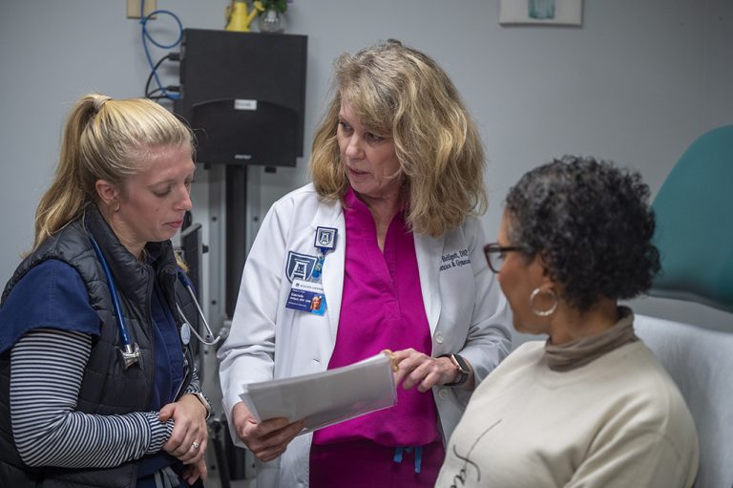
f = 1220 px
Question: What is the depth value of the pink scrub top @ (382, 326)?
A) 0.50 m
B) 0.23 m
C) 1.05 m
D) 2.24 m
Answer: D) 2.24 m

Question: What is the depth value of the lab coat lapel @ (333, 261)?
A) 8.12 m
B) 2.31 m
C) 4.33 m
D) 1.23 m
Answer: B) 2.31 m

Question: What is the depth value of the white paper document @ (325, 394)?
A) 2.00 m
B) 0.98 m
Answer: A) 2.00 m

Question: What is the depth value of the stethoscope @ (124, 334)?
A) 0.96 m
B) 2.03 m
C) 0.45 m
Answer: B) 2.03 m

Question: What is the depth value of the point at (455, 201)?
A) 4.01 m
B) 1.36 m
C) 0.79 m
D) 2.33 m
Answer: D) 2.33 m

